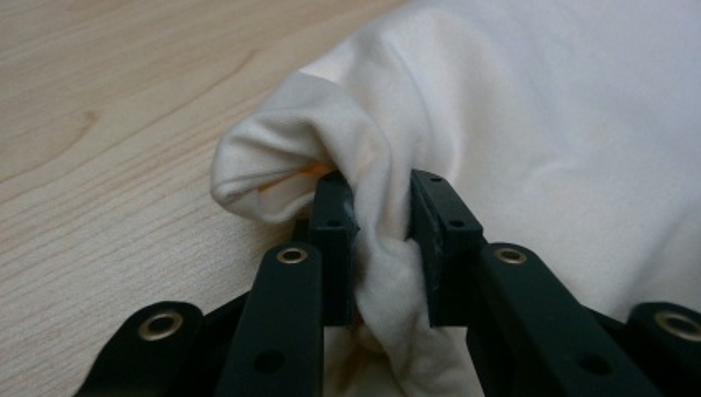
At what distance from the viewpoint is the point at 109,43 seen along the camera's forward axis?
0.483 feet

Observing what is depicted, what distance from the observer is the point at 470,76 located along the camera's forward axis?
125mm

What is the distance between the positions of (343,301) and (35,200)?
0.11m

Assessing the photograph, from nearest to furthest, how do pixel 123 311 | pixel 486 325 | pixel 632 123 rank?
pixel 486 325, pixel 123 311, pixel 632 123

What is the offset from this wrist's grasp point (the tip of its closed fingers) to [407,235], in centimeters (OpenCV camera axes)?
(0.5, 0.3, -1.6)

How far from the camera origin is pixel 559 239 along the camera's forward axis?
112mm

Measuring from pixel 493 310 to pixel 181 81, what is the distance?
137mm

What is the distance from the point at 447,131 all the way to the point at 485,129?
15mm

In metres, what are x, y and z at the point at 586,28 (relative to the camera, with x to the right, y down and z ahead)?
(0.119, -0.085, 0.178)

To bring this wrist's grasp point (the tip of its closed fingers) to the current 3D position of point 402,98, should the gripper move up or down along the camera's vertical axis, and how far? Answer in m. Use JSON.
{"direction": "up", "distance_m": 0.035}

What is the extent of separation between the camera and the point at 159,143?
5.02 inches

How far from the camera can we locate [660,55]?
17.9 centimetres

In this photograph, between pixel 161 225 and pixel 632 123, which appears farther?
pixel 632 123

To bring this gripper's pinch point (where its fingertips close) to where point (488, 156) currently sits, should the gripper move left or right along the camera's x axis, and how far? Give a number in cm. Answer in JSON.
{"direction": "right", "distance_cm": 3.5}

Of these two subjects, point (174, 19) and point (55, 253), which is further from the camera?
point (174, 19)

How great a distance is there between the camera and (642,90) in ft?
0.54

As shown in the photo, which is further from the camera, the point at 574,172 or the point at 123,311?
the point at 574,172

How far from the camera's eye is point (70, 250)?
0.354 feet

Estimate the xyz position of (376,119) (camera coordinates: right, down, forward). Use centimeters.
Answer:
(0.7, -2.1, 9.6)

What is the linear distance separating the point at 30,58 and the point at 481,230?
0.18 metres

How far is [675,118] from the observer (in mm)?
157

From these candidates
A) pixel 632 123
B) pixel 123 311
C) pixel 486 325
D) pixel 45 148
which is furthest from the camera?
pixel 632 123

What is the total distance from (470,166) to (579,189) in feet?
0.14

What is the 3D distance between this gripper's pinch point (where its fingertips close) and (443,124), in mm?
36

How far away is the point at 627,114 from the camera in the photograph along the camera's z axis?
15.5 cm

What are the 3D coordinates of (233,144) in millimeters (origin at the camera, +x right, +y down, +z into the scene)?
(-28, -13, 86)

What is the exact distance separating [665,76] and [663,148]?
5.2cm
